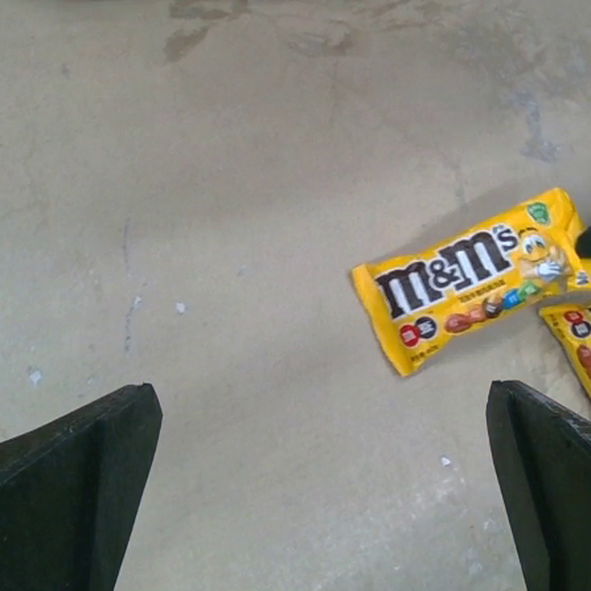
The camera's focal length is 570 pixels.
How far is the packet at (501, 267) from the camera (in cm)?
31.9
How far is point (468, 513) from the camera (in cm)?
31.3
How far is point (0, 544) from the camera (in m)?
0.083
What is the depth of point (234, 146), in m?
0.313
